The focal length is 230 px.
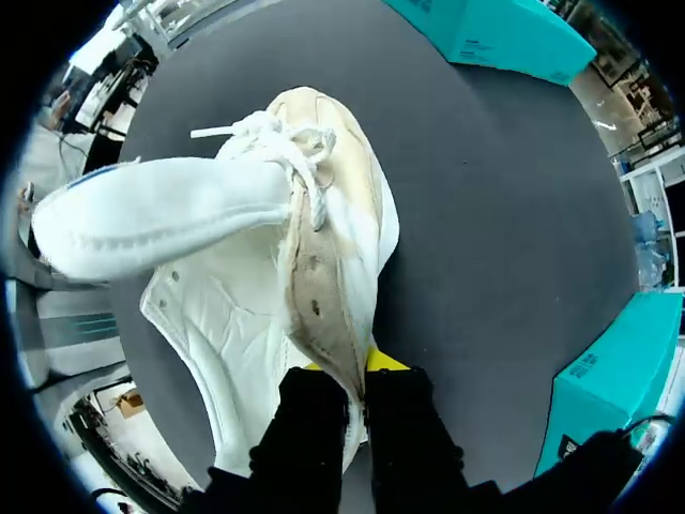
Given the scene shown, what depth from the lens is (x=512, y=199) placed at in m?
0.18

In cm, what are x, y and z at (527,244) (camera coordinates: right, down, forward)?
(17.4, -2.0, 18.2)

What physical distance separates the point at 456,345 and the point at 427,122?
0.736ft

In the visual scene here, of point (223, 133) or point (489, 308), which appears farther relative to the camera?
point (223, 133)

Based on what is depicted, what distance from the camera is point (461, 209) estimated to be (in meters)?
0.19

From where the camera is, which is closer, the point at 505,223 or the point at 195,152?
the point at 505,223

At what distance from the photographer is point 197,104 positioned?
0.729 feet

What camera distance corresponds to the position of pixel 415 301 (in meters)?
0.19

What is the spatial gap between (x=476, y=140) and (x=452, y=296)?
0.545ft

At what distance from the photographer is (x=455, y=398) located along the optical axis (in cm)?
18.1

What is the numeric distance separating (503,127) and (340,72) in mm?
209

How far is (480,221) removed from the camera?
7.36 inches

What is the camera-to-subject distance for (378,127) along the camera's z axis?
7.76 inches

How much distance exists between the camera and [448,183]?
0.625ft

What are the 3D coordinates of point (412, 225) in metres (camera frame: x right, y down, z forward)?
(0.048, -0.034, 0.191)

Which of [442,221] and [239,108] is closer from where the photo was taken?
[442,221]

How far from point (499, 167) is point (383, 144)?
0.12 metres

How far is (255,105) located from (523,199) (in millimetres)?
334

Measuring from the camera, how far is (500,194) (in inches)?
7.33

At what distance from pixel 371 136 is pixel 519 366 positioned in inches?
11.26

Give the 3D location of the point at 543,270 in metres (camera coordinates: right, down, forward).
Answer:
(0.198, 0.007, 0.179)
